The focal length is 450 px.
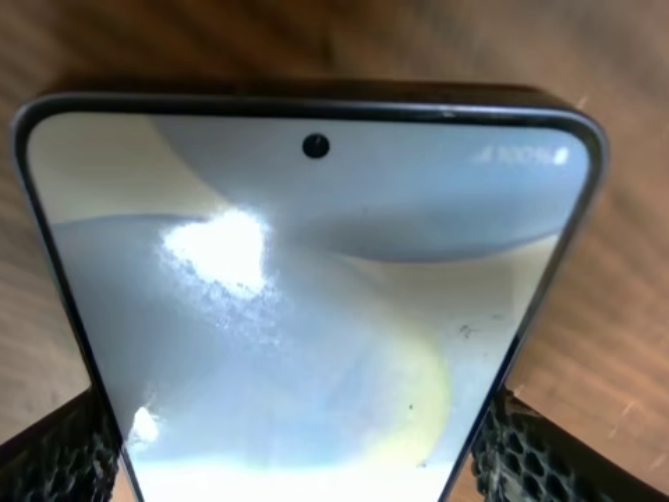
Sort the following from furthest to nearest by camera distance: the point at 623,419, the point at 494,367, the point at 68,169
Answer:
the point at 623,419 > the point at 494,367 > the point at 68,169

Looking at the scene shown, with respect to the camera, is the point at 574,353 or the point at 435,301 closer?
the point at 435,301

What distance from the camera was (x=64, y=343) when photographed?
8.5 centimetres

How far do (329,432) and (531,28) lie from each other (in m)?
0.074

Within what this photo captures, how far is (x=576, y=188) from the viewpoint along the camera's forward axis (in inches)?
2.53

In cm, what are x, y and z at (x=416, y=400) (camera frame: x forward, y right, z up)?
(8.4, 1.5, -2.8)

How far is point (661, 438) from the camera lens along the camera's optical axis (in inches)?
4.80

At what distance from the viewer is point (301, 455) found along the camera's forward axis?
9.1 centimetres

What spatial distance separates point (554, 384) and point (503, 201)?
61mm

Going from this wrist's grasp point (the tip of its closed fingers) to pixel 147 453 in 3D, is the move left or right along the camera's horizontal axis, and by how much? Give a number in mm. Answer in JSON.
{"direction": "left", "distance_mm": 31}

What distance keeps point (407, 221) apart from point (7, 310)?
0.073 m

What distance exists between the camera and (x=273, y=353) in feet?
0.247

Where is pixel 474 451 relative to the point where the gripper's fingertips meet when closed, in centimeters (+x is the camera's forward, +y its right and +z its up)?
(0.5, 3.8, -1.0)

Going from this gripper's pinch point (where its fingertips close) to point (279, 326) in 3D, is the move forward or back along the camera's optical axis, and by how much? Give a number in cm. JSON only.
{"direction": "back", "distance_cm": 2.3}

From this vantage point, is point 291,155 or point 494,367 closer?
point 291,155

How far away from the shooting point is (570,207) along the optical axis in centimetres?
6.6

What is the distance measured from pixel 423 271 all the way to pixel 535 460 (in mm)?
38

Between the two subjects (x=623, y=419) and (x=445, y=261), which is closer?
(x=445, y=261)

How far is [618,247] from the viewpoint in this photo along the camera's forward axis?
0.272 ft

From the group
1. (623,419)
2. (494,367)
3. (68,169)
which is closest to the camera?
(68,169)

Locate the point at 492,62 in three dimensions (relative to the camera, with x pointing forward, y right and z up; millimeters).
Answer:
(62, 21, 25)

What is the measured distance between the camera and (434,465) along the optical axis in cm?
9.6

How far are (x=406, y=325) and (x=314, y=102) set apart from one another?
38 mm

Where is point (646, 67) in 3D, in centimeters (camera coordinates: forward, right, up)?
(6.5, 4.3, 2.5)

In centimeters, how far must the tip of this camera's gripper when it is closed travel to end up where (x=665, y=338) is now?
7.8

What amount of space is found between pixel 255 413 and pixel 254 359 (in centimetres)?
1.4

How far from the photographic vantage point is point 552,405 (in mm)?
109
